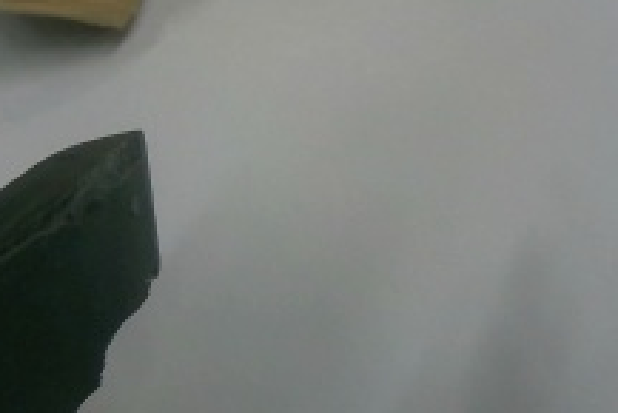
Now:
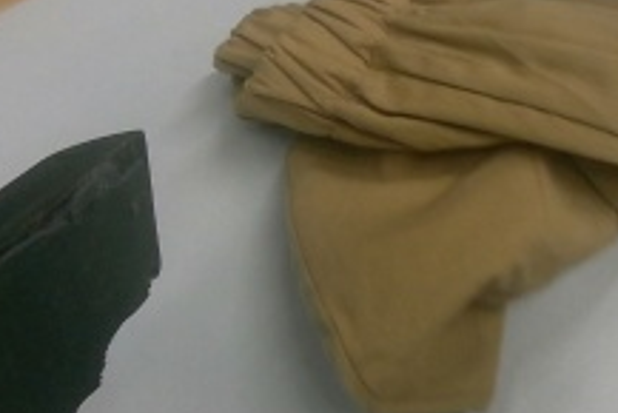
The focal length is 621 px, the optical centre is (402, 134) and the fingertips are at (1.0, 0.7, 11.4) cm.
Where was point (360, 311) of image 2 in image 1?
out of view
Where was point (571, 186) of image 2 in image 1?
out of view
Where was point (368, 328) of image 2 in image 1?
out of view
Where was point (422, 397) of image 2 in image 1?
[45, 0]
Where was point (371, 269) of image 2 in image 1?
out of view
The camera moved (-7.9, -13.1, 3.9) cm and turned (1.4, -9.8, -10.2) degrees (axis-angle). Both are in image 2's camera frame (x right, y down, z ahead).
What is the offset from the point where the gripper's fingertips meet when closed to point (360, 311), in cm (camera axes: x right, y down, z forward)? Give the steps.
Match in image 1: out of view, so can't triangulate
Estimated depth ≈ 17.9 cm
Right of the camera = (x - centre x) * depth / focal length = (360 - 402) * 17.9 / 621 = -1.2 cm
Down from the camera = (y - centre y) * depth / focal length = (311 - 134) * 17.9 / 621 = 5.1 cm
Offset = (right, down, depth) - fingertips = (-1.2, 5.1, 17.9) - (1.0, 0.7, 11.4) = (-2.2, 4.4, 6.5) cm
Is that point where the fingertips would close? no
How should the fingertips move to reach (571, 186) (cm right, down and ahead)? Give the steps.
Match in image 1: out of view, so can't triangulate
Estimated depth ≈ 21.2 cm
Right of the camera = (x - centre x) * depth / focal length = (571 - 402) * 21.2 / 621 = 5.8 cm
Down from the camera = (y - centre y) * depth / focal length = (186 - 134) * 21.2 / 621 = 1.8 cm
Offset = (right, down, depth) - fingertips = (5.8, 1.8, 21.2) - (1.0, 0.7, 11.4) = (4.8, 1.1, 9.8) cm
Is that point where the fingertips would close? no
